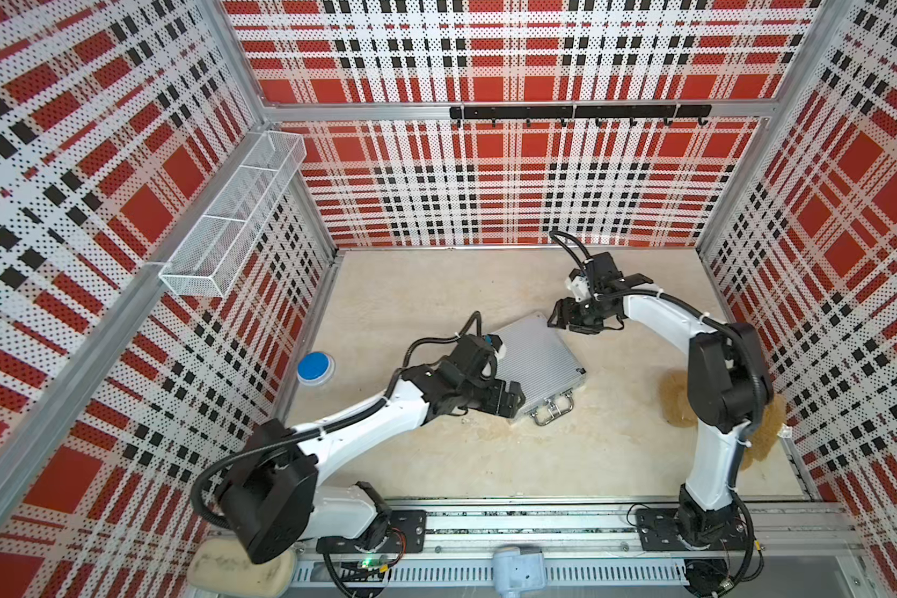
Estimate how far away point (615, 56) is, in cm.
83.4
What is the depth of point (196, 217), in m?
0.698
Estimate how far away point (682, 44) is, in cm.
81.8
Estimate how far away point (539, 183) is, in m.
1.111
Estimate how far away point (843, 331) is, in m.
0.766
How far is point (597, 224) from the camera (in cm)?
123.3
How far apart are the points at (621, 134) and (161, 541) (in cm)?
122.7
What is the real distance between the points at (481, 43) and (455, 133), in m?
0.217
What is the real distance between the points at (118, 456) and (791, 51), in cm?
142.1
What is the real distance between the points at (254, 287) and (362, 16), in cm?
62.1
